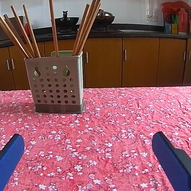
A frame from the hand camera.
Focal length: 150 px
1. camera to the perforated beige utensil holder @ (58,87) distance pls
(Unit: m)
0.351 m
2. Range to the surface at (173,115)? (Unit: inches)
14.0 in
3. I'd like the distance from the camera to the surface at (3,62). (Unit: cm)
137.6 cm
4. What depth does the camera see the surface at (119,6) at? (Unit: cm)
177.0 cm
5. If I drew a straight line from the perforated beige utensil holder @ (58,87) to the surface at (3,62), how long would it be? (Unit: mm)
1383 mm
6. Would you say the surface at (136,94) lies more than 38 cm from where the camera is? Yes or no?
yes
